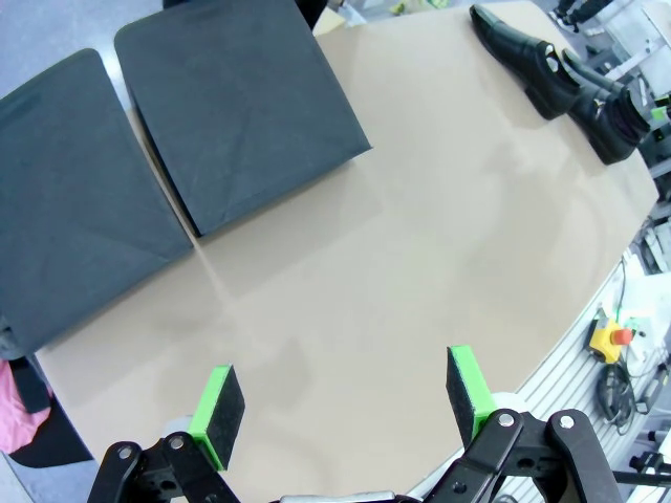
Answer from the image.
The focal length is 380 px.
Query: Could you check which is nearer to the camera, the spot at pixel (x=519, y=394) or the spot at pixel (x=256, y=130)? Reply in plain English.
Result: Of the spot at pixel (x=519, y=394) and the spot at pixel (x=256, y=130), the lower depth value goes to the spot at pixel (x=256, y=130).
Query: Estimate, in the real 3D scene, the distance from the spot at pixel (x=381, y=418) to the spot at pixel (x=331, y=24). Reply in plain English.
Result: As the crow flies, the spot at pixel (x=381, y=418) to the spot at pixel (x=331, y=24) is 1487 mm.
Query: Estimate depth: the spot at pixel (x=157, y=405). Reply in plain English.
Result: The range from the camera to the spot at pixel (x=157, y=405) is 364 mm.
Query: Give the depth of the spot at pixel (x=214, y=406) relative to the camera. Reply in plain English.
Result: The depth of the spot at pixel (x=214, y=406) is 107 mm.
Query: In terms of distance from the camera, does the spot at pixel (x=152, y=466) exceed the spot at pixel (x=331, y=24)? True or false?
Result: false
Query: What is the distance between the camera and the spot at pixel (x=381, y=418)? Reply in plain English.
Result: The z-distance from the camera to the spot at pixel (x=381, y=418) is 427 mm.
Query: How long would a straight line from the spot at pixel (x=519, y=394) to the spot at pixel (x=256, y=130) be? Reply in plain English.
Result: distance from the spot at pixel (x=519, y=394) to the spot at pixel (x=256, y=130) is roughly 637 mm
